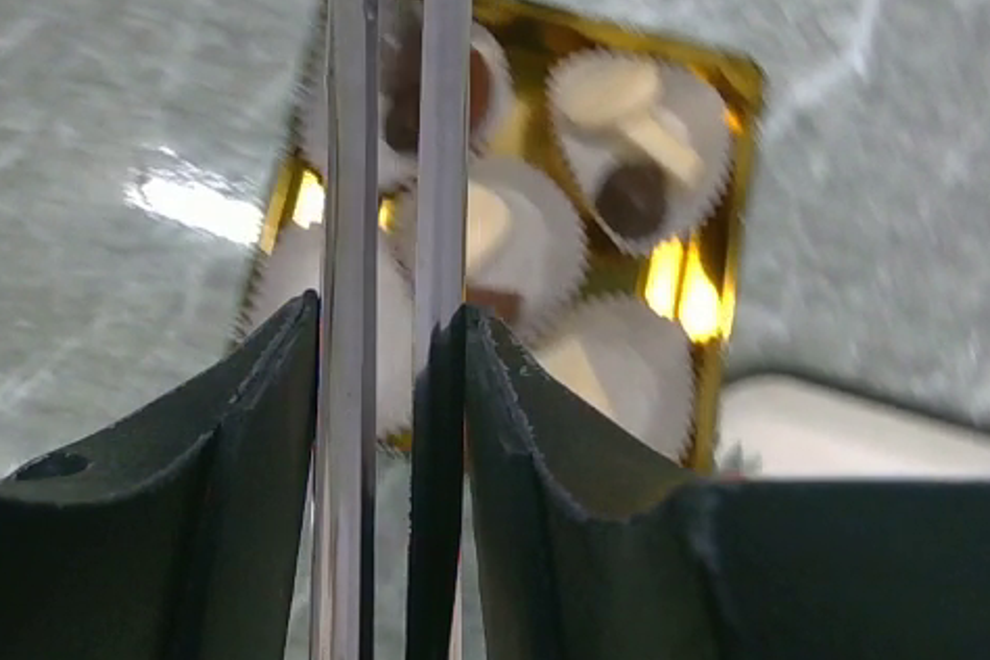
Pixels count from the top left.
**What is the lateral distance, with direction, from the gripper tips to the chocolate at (633,191)?**
From here, 8.6 cm to the right.

**What is the lateral distance, with direction, from the gripper tips to the gold tin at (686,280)?**
From here, 10.6 cm to the right.

**What's the remaining forward stroke to the gold tin?**
Approximately 10.4 cm.

**Robot self-check: advance 30 cm in gripper direction; still short of the chocolate at (633,191)? Write 1 for yes and 0 for no.**
0

